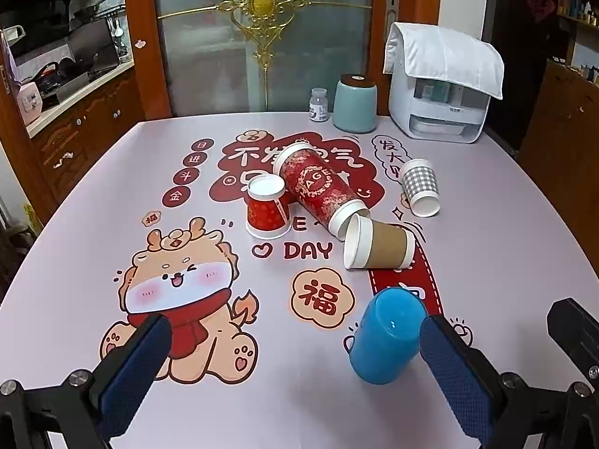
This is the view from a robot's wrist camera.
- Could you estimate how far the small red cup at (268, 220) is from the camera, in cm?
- 42.5 cm
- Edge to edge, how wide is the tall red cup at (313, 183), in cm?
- 7.0 cm
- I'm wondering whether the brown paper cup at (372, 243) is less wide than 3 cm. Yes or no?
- No
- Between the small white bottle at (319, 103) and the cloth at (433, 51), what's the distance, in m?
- 0.329 m
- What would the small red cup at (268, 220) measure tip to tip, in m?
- 0.098 m
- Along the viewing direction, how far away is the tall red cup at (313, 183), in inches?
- 17.2 in
